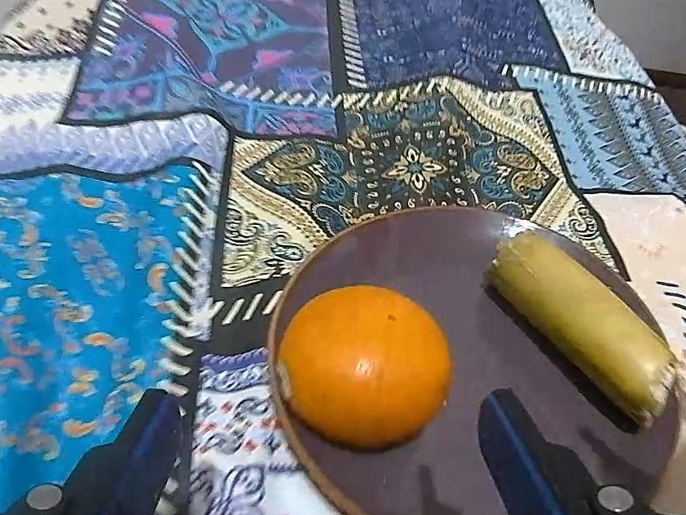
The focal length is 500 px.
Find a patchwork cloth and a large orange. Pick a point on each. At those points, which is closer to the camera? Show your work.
Patchwork cloth: pixel (88, 224), depth ~ 24.8 cm
Large orange: pixel (364, 367), depth ~ 16.4 cm
Comparison: 16.4 < 24.8
Answer: large orange
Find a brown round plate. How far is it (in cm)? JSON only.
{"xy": [428, 493], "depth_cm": 17.2}
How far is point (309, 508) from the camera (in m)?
0.173
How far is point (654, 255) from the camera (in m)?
0.271
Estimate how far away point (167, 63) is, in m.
0.310
